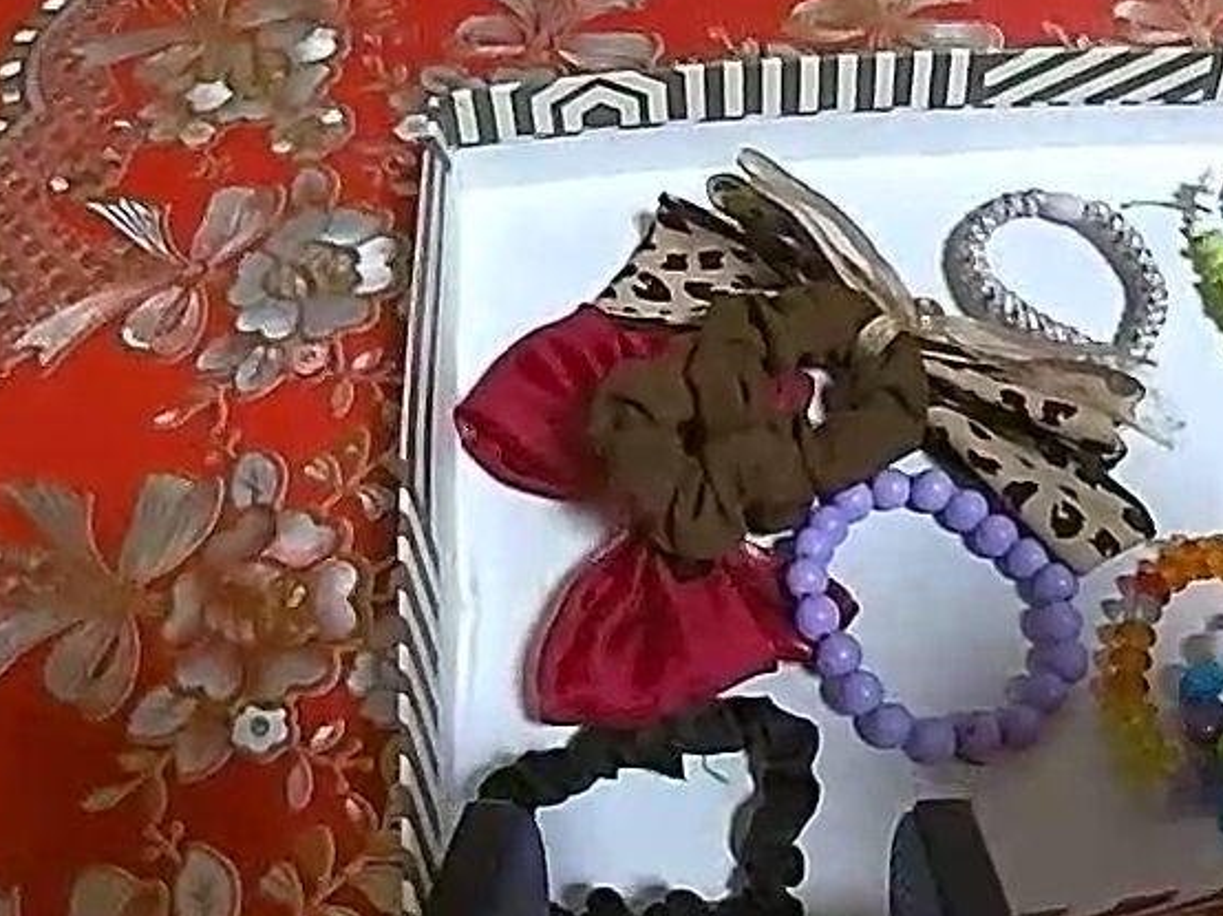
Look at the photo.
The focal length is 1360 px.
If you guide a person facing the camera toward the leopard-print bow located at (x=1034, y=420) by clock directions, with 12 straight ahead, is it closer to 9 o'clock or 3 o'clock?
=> 9 o'clock
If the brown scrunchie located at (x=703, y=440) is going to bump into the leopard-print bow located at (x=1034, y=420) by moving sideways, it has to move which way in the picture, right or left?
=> right
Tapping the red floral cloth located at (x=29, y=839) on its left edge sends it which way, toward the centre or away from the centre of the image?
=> toward the centre
